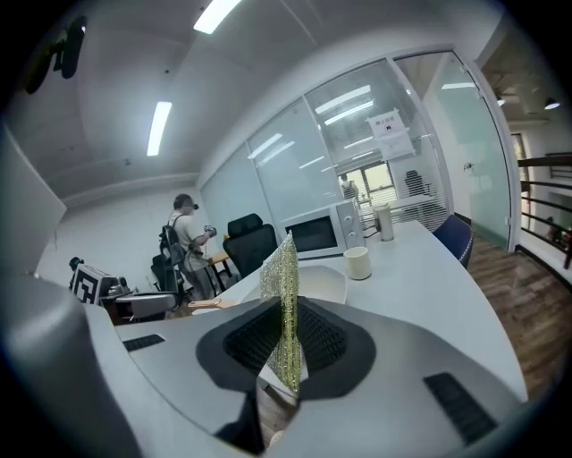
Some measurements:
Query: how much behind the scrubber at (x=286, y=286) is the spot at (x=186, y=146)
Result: 189 cm.
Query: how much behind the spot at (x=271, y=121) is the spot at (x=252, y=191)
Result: 55 cm.
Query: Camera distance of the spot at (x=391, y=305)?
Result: 26 cm.
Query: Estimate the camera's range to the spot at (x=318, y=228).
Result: 67 cm.
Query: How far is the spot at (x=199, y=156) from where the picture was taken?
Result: 246 cm.
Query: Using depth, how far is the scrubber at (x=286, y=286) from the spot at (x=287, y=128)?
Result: 189 cm.
